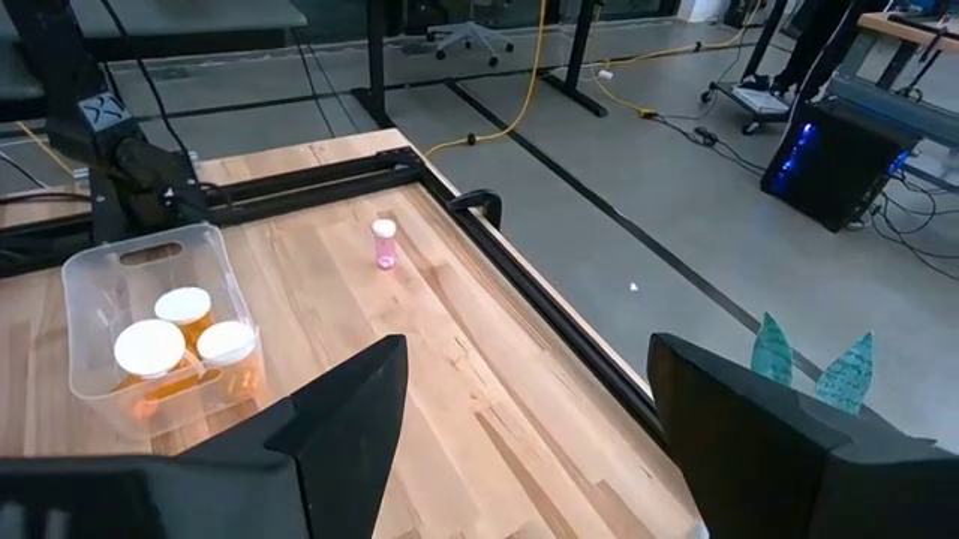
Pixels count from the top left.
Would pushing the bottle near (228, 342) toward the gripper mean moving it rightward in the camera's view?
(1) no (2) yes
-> 2
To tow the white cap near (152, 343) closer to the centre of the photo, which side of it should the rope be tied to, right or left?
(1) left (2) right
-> 2
